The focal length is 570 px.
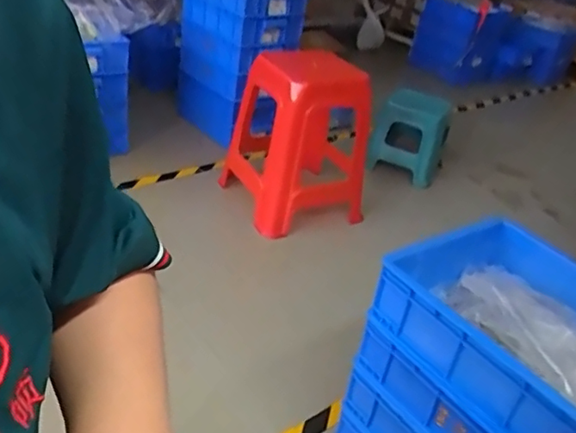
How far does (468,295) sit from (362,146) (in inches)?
39.34

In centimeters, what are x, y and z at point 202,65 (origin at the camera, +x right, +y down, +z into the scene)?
(-32.4, -57.3, 214.2)

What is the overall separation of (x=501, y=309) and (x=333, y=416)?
495 mm

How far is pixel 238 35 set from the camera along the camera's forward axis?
198.5 cm

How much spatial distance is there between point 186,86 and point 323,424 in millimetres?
1595

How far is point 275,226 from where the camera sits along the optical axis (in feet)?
5.605

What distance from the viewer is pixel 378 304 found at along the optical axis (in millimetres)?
852

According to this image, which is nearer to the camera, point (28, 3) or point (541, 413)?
point (28, 3)

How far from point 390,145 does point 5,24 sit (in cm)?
200.4

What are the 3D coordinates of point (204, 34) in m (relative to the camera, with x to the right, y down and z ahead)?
(-0.313, -0.681, 2.113)

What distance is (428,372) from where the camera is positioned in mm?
798

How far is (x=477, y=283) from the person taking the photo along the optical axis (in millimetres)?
827

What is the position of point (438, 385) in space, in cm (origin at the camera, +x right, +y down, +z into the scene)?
(20.7, 23.3, 79.1)

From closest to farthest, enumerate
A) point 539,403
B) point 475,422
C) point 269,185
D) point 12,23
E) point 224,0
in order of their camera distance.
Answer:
1. point 12,23
2. point 539,403
3. point 475,422
4. point 269,185
5. point 224,0

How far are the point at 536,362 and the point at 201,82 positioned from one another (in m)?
1.729

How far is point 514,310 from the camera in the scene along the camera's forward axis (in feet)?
2.613

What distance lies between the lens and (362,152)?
1.845 meters

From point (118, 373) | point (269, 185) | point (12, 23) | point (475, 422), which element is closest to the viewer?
point (12, 23)

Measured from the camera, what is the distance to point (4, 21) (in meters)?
0.206

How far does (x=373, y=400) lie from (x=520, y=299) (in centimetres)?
28.0

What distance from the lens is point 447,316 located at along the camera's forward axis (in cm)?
74.7

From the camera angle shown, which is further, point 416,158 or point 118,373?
point 416,158

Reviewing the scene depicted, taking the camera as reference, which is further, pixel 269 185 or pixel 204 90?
pixel 204 90
